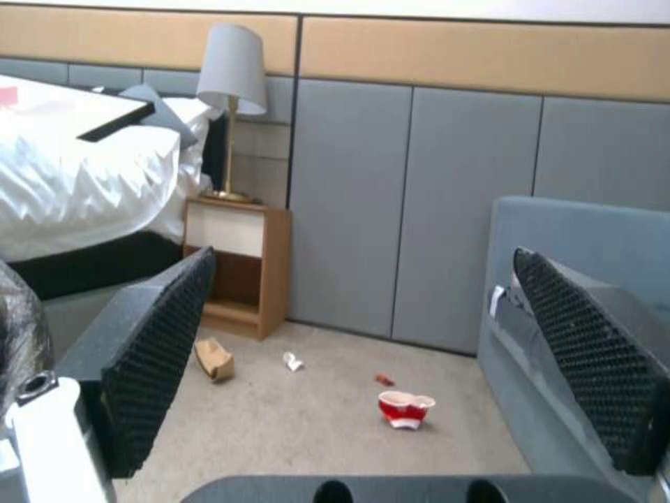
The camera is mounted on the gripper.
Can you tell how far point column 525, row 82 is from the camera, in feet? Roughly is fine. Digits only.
5

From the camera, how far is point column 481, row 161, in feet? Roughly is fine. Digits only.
5

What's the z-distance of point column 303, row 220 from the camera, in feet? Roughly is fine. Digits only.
6

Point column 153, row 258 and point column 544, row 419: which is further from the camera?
point column 153, row 258

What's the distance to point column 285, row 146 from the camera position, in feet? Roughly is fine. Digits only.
6

